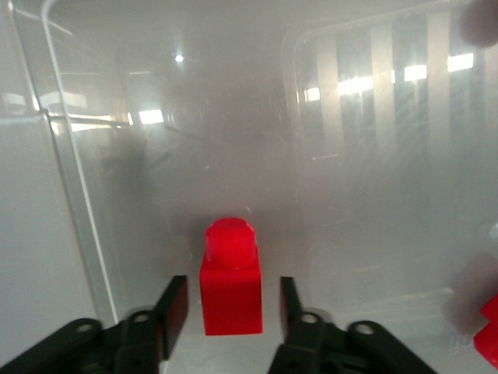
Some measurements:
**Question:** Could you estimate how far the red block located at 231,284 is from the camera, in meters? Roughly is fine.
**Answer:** 0.15 m or so.

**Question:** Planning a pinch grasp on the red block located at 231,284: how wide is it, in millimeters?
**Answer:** roughly 30 mm

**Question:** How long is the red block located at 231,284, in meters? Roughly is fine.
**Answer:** Approximately 0.06 m.

